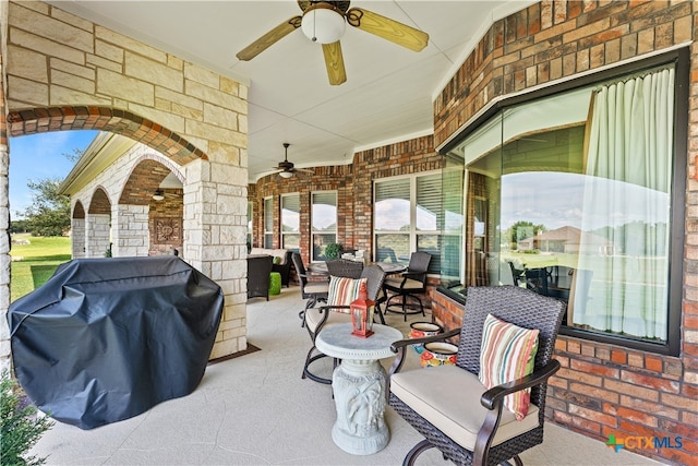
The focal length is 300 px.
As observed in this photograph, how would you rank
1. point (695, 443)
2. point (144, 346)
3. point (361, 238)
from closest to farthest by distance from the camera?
1. point (695, 443)
2. point (144, 346)
3. point (361, 238)

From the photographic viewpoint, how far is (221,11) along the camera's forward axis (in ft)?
7.32

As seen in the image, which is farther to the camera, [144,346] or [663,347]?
[144,346]

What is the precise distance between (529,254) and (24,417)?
11.0ft

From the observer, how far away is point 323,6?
5.50 ft

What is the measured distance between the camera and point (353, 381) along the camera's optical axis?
6.02 ft

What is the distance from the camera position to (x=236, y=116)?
10.3 feet

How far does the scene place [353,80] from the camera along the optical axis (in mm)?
3217

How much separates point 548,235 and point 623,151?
2.90 ft

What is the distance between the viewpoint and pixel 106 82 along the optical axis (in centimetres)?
234

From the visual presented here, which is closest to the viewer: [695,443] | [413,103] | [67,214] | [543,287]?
[695,443]

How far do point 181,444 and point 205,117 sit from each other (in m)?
2.65

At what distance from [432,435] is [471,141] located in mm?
2685

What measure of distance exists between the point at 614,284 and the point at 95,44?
409cm

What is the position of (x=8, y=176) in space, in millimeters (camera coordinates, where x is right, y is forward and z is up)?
(-1977, 1752, 329)

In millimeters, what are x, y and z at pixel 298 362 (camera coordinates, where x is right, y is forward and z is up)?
(-500, 2980, -1281)

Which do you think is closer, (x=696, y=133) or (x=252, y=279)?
(x=696, y=133)

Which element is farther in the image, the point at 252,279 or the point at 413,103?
the point at 252,279

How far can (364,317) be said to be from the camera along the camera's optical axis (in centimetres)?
205

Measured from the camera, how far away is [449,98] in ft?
10.4

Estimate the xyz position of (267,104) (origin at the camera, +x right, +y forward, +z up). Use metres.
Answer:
(-1.04, 3.88, 1.65)

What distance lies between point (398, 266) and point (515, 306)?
3176 mm

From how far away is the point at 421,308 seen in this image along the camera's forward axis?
193 inches
